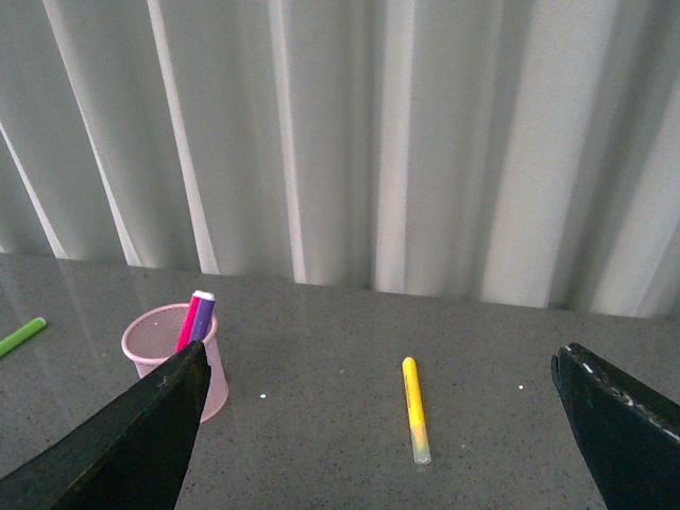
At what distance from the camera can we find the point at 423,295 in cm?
64.3

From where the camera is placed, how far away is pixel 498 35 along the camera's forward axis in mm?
477

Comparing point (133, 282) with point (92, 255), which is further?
point (92, 255)

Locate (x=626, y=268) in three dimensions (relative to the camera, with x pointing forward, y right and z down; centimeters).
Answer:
(57.6, 39.3, 1.1)

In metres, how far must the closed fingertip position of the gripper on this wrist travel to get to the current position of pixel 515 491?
0.360

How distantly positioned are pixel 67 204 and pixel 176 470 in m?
0.777

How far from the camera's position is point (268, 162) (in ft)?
2.047

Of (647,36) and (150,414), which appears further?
(647,36)

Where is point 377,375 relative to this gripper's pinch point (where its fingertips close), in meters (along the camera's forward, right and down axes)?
(0.399, 0.036, 0.114)

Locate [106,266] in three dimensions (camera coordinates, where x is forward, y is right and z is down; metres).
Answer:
(0.737, -0.409, 0.010)

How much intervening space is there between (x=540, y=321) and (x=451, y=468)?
0.916ft

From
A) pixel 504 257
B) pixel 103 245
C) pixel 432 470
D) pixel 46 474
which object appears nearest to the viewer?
pixel 46 474

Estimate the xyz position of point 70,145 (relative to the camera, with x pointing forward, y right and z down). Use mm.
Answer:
(661, -425, -182)

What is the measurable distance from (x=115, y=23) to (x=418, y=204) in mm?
466

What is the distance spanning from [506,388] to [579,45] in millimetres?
383

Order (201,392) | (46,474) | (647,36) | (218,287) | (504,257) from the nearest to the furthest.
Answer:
(46,474)
(201,392)
(647,36)
(504,257)
(218,287)

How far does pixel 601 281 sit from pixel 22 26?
87.6 centimetres

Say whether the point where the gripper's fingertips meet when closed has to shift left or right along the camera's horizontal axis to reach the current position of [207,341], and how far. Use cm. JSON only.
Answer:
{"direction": "left", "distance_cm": 13.5}

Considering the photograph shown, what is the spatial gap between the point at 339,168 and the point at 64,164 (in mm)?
455

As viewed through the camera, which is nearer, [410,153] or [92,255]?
[410,153]

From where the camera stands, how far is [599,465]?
0.085 meters

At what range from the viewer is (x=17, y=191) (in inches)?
28.44

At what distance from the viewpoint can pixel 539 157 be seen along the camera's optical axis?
1.697 feet

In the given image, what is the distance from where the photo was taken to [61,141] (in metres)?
0.663

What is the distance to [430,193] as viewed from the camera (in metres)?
0.575

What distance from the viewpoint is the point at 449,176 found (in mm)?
567

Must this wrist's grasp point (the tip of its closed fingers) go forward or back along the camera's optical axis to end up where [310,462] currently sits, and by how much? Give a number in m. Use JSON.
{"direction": "forward", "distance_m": 0.301}
